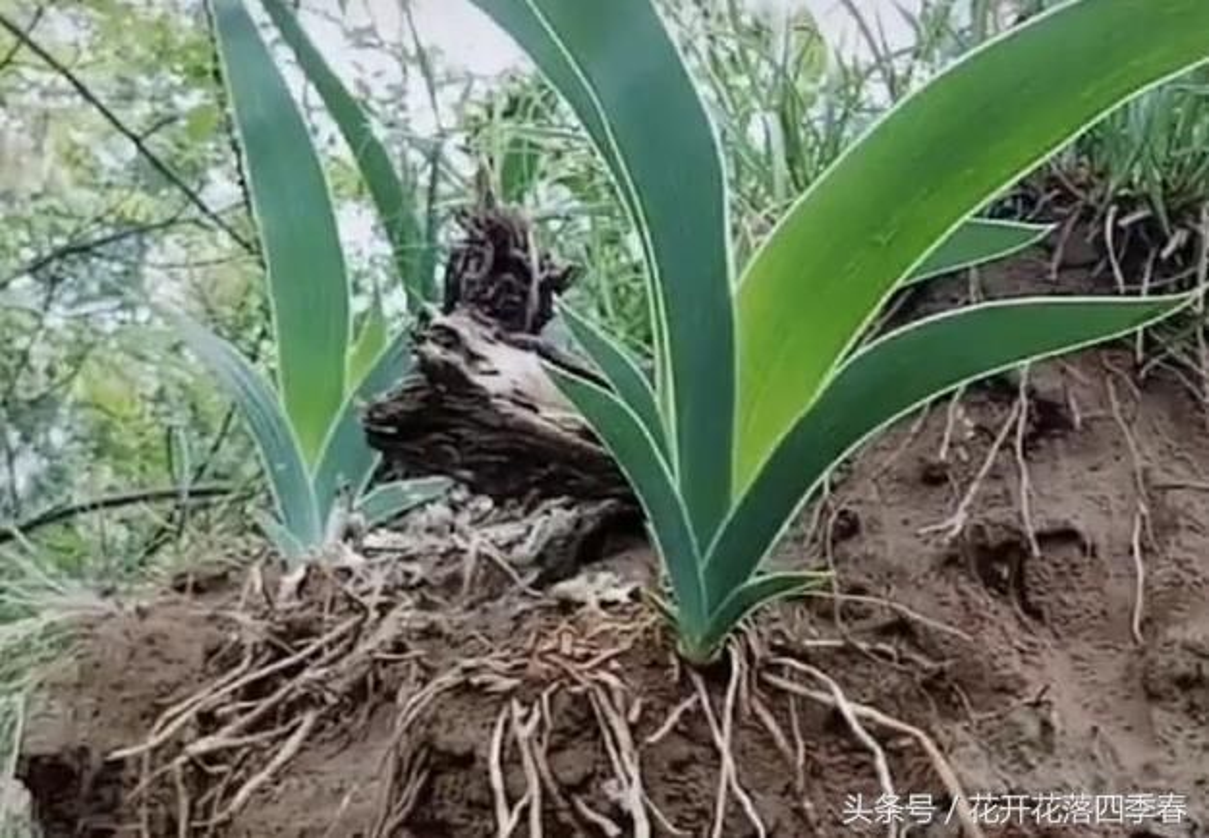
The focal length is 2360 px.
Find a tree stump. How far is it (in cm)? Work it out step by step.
Position in the image: (495, 381)
Edges: (476, 211), (510, 497)
Size in pixels = sqrt((510 - 476)^2 + (497 - 211)^2) = 288 px
Actual size ≈ 13.1 cm
Distance = focal length * actual size / size in pixels = 2360 * 13.1 / 288 = 107.3 cm
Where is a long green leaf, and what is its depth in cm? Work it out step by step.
Position in the image: (902, 392)
Edges: (705, 566), (1188, 296)
Size in pixels = sqrt((1188 - 705)^2 + (566 - 296)^2) = 553 px
Actual size ≈ 21.8 cm
Distance = focal length * actual size / size in pixels = 2360 * 21.8 / 553 = 93.0 cm
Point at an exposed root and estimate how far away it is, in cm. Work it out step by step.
Position in the image: (1138, 514)
Edges: (1117, 373), (1144, 640)
Size in pixels = sqrt((1144 - 1117)^2 + (640 - 373)^2) = 268 px
Actual size ≈ 11.8 cm
Distance = focal length * actual size / size in pixels = 2360 * 11.8 / 268 = 103.9 cm
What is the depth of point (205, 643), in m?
1.15
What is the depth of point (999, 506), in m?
1.04
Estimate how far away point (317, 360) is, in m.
1.22
